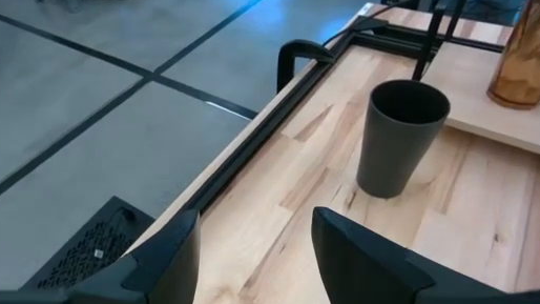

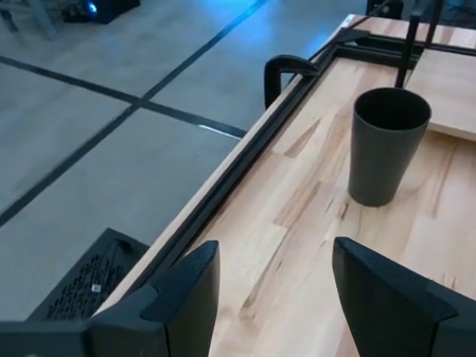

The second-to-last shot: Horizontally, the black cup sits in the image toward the right.
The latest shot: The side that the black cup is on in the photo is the right.
